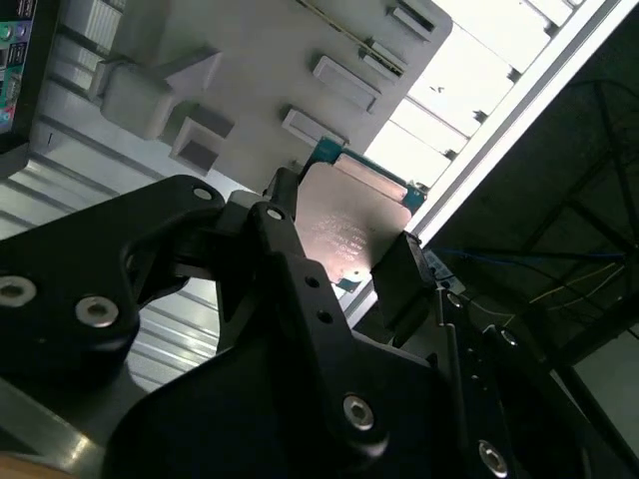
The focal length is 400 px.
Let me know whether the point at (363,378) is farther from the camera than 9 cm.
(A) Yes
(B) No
B
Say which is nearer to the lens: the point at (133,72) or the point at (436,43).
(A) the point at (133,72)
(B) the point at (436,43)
A
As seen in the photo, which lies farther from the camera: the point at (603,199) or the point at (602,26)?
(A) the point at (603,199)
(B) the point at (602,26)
A
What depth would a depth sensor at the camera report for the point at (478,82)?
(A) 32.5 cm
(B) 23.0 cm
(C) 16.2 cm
A
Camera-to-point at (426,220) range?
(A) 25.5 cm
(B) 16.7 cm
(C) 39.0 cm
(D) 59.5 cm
C
